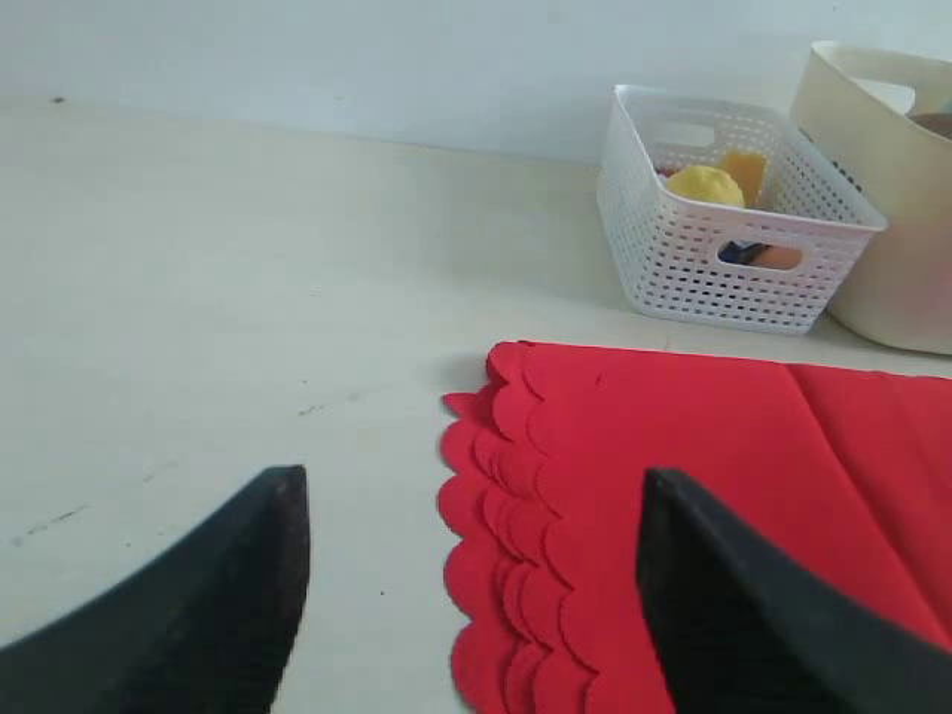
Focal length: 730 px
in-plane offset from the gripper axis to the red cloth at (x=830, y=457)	right: 19.0 cm and down: 13.3 cm
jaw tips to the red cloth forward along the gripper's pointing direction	24.4 cm
